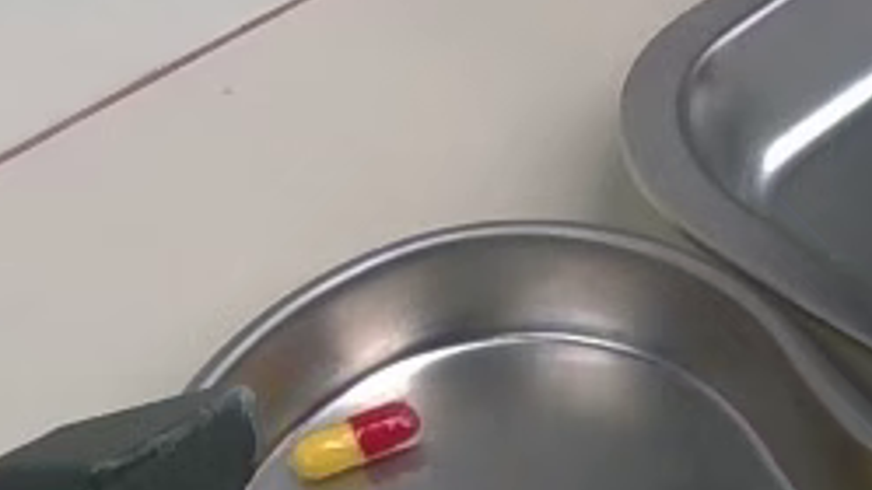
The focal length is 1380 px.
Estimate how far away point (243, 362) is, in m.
0.21
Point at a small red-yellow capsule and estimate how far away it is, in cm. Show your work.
Location: (383, 428)
Endpoints: (291, 462), (418, 420)
Span in the image = √((418 − 291)² + (462 − 420)²) = 134 px
Actual span ≈ 2.1 cm
Depth = focal length × actual span / span in the image = 1380 × 2.1 / 134 = 21.6 cm
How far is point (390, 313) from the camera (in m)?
0.23
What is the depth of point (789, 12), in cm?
27.5
